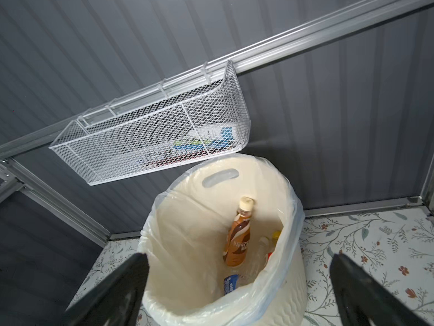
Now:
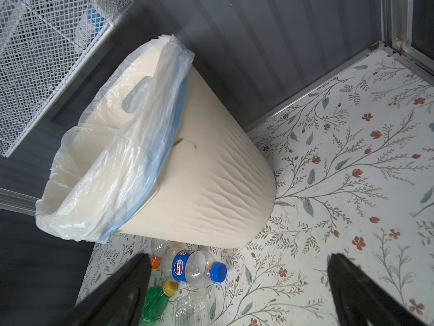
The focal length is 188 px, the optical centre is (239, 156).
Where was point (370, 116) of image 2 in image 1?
[406, 270]
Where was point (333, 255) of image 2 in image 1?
on the gripper
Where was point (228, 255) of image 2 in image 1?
out of view
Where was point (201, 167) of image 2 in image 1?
[282, 297]
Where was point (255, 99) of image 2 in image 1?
[299, 197]
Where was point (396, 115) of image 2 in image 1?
[431, 283]
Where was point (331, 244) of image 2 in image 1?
out of view
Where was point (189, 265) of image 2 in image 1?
out of view
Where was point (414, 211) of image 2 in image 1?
out of view
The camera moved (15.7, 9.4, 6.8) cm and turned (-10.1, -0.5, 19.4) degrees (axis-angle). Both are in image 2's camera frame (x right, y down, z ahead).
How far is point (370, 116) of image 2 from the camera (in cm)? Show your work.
Same point in image 1: (406, 270)
Lens distortion: small, but non-square pixels can throw off triangulation
Depth by eye ≈ 35.0 cm
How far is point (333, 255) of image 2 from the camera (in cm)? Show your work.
Same point in image 1: it moves with the camera, so can't triangulate
Depth by eye ≈ 9.5 cm
